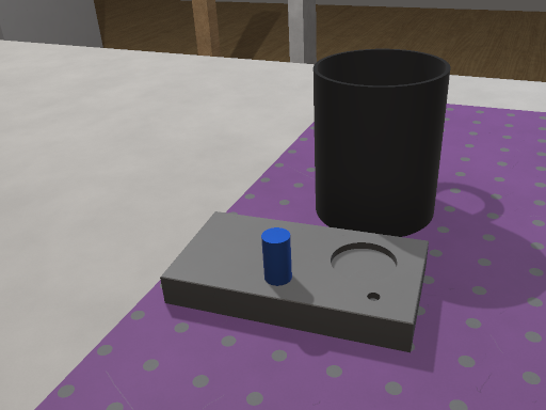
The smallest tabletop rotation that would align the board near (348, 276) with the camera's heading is 69°.
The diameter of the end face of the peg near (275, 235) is 15 millimetres.
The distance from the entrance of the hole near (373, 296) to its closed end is 4 millimetres.
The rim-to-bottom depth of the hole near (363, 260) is 4 millimetres.
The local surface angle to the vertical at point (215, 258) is 90°.
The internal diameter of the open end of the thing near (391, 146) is 79 millimetres.
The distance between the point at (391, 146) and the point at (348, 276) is 82 millimetres.
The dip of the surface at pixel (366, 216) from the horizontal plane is 90°.
